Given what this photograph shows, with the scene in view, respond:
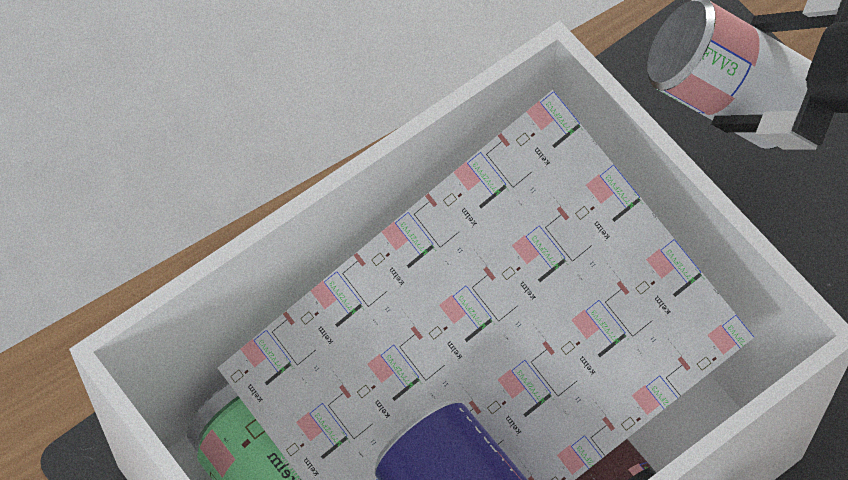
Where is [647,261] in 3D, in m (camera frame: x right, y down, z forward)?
(0.146, 0.014, 1.292)

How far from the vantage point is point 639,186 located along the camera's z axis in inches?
54.11

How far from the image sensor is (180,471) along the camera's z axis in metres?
1.21

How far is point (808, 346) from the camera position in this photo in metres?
1.29

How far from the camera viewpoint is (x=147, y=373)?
132.2cm

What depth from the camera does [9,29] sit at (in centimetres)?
258.6

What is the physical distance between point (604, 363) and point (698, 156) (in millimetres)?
314

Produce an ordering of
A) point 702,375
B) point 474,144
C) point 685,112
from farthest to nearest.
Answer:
1. point 685,112
2. point 474,144
3. point 702,375

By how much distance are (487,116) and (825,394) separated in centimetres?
29.7

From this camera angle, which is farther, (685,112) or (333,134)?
(333,134)

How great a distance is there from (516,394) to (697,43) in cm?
29.4

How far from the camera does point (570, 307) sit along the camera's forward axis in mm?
1302

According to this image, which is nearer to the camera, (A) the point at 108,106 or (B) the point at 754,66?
(B) the point at 754,66

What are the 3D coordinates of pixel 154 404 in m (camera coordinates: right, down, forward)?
(-0.187, 0.114, 1.369)

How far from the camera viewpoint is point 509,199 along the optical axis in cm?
131.3

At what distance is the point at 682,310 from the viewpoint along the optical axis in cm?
128.6

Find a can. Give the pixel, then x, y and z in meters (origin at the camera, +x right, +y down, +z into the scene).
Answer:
(725, 66), at (0.215, -0.124, 1.409)

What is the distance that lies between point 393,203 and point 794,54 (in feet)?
1.06
